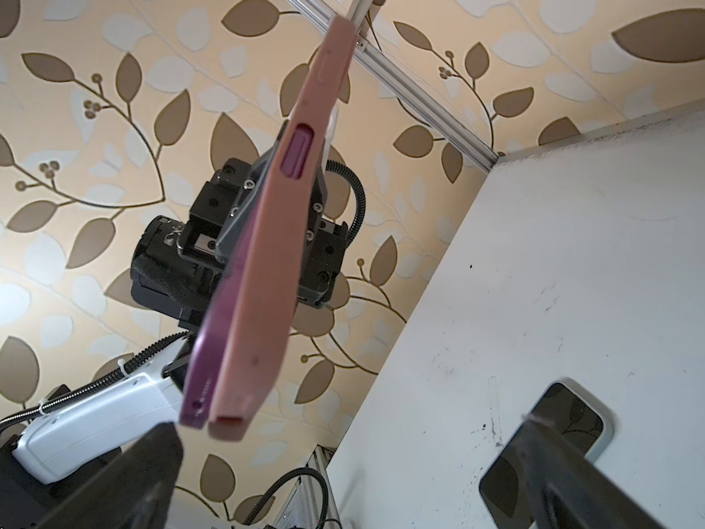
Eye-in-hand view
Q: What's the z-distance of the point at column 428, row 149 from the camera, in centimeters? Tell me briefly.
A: Somewhere near 80.6 cm.
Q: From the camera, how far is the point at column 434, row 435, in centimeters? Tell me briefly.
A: Maybe 52.4 cm.
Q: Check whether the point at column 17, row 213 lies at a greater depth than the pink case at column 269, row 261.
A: yes
